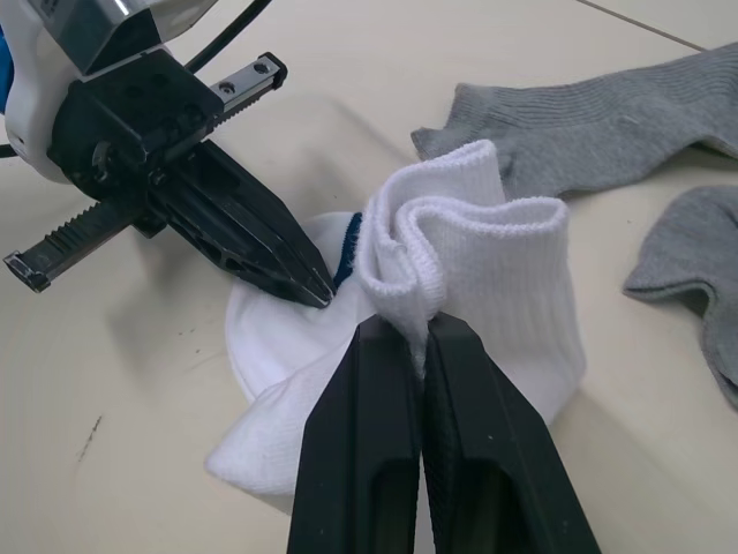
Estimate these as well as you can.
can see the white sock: 1.
